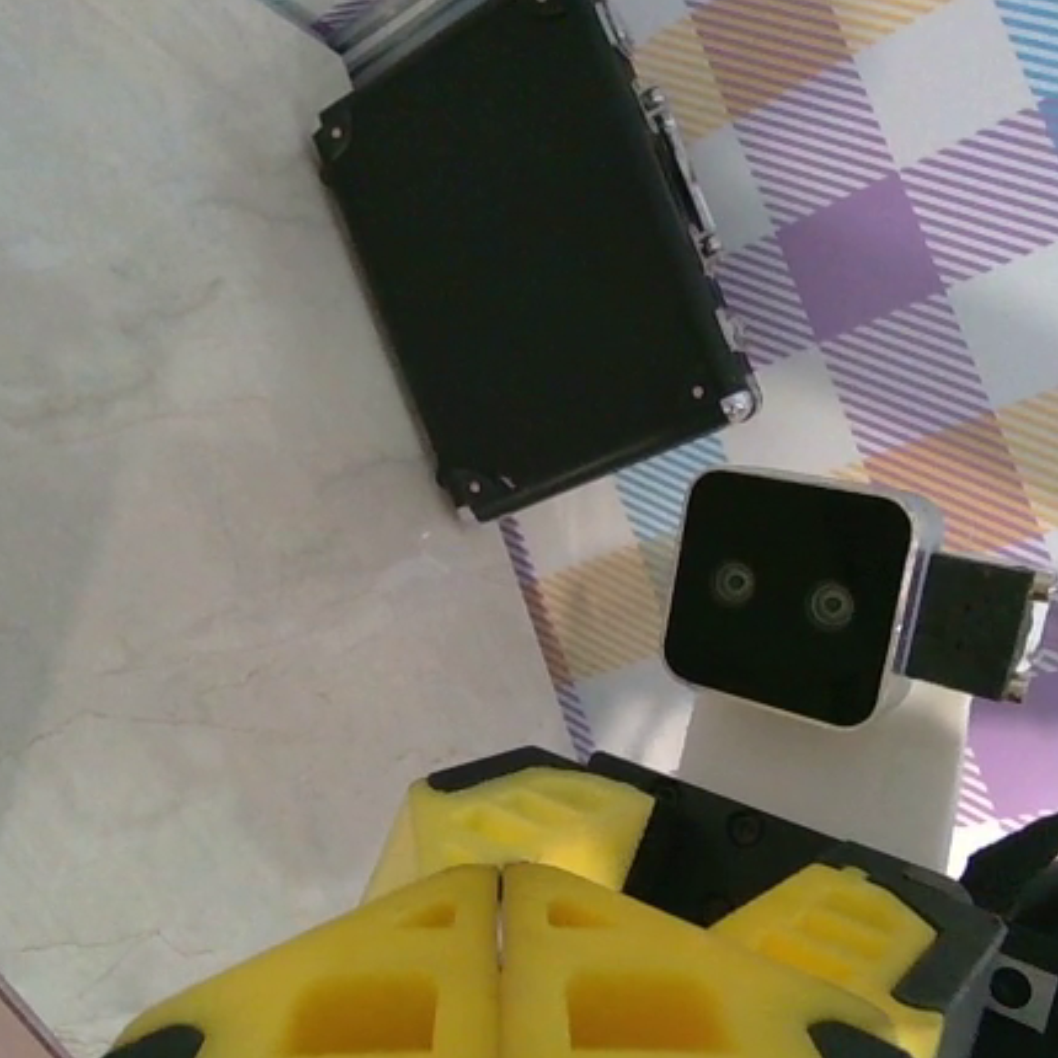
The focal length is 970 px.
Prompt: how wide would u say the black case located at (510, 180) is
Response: 21.7 centimetres

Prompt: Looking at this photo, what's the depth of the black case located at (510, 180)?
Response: 59.5 centimetres

